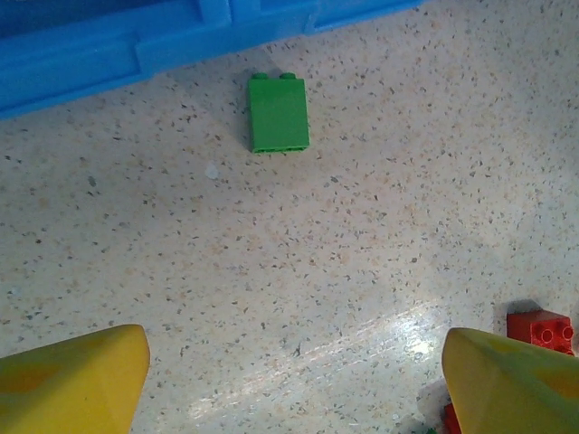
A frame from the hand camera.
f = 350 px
Query: To place a cup beside the green lego at x=278, y=106 on the side away from the red lego at x=545, y=329, should it go left or right of the green lego at x=278, y=106 in the image?
Result: Left
Query: If a person looks straight into the lens, is the red lego at x=545, y=329 on their left side relative to the green lego at x=278, y=106?
Result: Yes
Query: If I pad the canvas so the bright-blue plastic three-compartment bin at x=67, y=50 ends up centred, which side needs the extra padding, left or right?
Result: Left
Query: Hit the bright-blue plastic three-compartment bin at x=67, y=50 sideways toward the nearest side edge of the frame. Which way is that, left or right?
Result: Left
